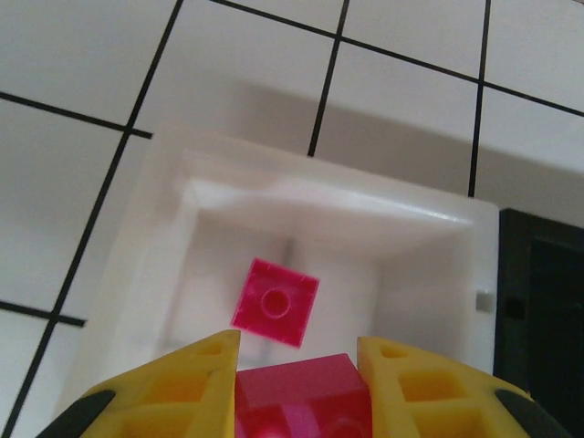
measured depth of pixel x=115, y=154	18.9 cm
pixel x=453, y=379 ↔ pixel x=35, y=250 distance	18.6 cm
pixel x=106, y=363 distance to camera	9.8 cm
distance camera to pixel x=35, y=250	17.2 cm
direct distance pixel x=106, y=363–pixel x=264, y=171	7.2 cm
